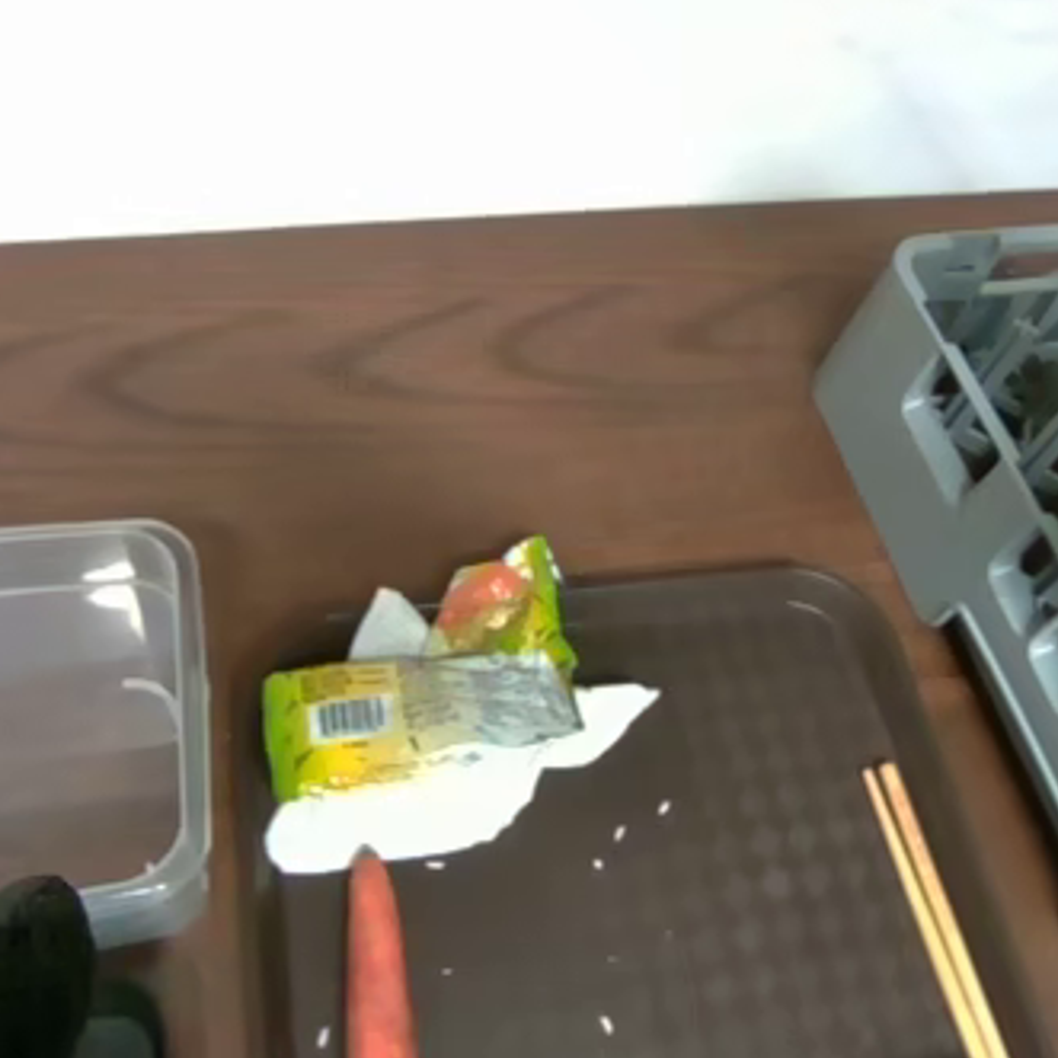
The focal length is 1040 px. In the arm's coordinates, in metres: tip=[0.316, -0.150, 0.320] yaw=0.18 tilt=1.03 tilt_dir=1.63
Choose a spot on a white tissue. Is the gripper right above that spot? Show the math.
White tissue: at (468, 813)
Spot straight below the gripper: below the image
Offset right in the image ≈ 0.015 m
Offset up in the image ≈ 0.113 m
Image right, in the arm's axes = (cos(yaw), sin(yaw)) = (cos(0.18), sin(0.18)) = (0.984, 0.179)
Image up, in the arm's axes = (-sin(yaw), cos(yaw)) = (-0.179, 0.984)
Move = offset right * image right + offset up * image up = 0.015 * (0.984, 0.179) + 0.113 * (-0.179, 0.984) = (-0.005, 0.114) m
New position = tip + move = (0.316, -0.150) + (-0.005, 0.114) = (0.311, -0.036) m
Distance to move = sqrt((-0.005)^2 + 0.114^2) = 0.114 m
Lined up (within 0.02 m)? 0.114 >= 0.02, so no
